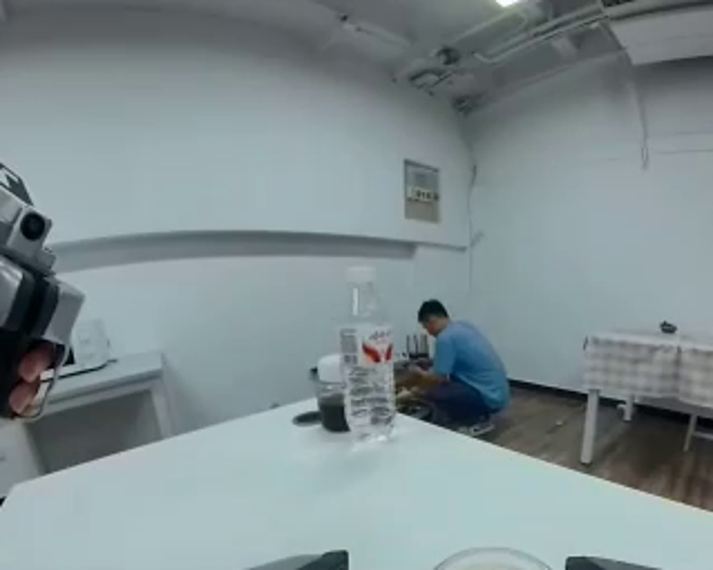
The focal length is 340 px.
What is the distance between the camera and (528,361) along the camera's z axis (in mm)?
2951

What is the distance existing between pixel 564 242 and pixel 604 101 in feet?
4.295

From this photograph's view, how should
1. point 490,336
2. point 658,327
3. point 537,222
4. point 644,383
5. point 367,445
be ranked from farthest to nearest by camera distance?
point 490,336, point 537,222, point 658,327, point 644,383, point 367,445

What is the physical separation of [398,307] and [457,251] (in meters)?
0.929

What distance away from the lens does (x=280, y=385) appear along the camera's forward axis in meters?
2.595

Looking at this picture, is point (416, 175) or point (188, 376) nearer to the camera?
point (188, 376)

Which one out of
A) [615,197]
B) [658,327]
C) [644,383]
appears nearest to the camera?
[644,383]

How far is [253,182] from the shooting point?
2.517m

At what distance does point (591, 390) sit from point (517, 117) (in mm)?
2832

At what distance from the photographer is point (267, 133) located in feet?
8.425

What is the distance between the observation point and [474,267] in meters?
3.543

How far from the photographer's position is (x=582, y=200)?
257.1 cm

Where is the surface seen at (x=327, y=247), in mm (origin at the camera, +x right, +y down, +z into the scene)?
(-232, -303, 2840)

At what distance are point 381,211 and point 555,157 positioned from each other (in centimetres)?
164.6

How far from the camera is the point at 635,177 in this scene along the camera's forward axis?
2183mm

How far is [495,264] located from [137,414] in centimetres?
329.1

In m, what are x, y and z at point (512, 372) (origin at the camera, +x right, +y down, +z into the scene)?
(1.575, 0.838, 3.095)

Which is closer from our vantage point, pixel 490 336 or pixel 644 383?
pixel 644 383

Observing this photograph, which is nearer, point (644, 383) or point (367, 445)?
point (367, 445)

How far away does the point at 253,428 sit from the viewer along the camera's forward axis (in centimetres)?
53.4

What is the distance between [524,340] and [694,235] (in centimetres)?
177.9

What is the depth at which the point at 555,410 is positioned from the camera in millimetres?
2364

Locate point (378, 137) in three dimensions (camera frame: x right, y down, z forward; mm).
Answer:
(156, -1294, 3043)
